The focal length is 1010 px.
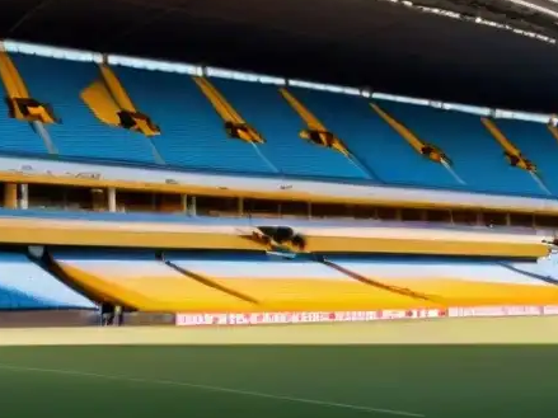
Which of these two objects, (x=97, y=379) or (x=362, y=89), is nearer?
(x=97, y=379)

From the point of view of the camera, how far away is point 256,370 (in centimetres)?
1407

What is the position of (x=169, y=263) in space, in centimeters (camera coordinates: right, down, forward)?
(-396, 196, 3686)

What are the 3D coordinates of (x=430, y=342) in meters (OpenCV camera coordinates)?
(3.07, 2.68, 20.73)

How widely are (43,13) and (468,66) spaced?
1984 centimetres

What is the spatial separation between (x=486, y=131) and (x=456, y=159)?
17.4ft

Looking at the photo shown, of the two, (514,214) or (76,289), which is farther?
(514,214)

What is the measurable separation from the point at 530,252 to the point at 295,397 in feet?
131

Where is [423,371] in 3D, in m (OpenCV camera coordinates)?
(1.92, 2.14, 13.56)

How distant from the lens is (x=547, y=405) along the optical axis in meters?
9.52

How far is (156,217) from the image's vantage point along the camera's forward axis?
37.9 meters

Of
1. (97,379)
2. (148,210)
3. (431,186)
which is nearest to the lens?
(97,379)

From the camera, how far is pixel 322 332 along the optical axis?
83.1ft

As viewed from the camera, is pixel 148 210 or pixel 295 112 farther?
pixel 295 112

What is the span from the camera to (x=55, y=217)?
34.9m

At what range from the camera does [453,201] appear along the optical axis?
46.8 m

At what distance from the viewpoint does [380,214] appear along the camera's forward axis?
45.9 meters

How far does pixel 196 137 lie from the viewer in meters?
42.2

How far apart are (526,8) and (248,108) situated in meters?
14.6

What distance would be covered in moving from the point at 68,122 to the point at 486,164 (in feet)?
74.0

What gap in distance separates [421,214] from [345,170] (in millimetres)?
4726

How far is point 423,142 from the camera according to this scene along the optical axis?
50876 millimetres

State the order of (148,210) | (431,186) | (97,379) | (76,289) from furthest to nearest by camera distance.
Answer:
1. (431,186)
2. (148,210)
3. (76,289)
4. (97,379)
